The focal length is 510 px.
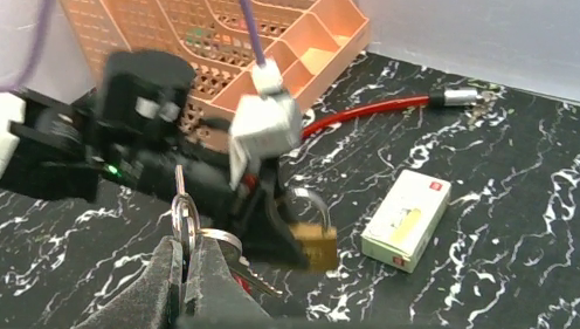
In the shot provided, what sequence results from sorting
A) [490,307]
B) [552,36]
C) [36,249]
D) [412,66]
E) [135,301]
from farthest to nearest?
[412,66] > [552,36] > [36,249] > [490,307] > [135,301]

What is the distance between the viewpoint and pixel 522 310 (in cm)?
51.2

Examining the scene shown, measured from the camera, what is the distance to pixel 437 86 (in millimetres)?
776

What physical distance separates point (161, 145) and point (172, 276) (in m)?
0.310

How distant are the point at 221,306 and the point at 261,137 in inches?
11.40

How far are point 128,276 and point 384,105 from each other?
42.0 centimetres

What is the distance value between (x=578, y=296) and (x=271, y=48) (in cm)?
47.3

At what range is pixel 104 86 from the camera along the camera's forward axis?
1.196 feet

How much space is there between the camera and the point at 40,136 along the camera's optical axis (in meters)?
0.358

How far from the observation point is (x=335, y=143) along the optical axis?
709 mm

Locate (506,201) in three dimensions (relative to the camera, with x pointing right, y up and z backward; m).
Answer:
(0.241, -0.043, -0.610)

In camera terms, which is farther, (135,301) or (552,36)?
(552,36)

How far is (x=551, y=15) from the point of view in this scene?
0.693 meters

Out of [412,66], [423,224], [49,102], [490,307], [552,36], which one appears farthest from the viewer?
[412,66]

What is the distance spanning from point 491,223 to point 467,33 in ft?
1.014

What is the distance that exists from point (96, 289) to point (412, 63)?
1.872ft

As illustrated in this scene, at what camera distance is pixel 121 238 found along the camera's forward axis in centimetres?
62.7

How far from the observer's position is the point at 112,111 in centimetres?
37.4

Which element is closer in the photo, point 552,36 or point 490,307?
point 490,307

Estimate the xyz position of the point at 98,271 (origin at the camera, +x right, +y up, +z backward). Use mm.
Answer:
(-235, -131, -592)

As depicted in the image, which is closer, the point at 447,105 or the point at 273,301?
the point at 273,301

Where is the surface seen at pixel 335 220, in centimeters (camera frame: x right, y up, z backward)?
(5.1, -6.7, -61.3)

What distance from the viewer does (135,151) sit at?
0.400 m
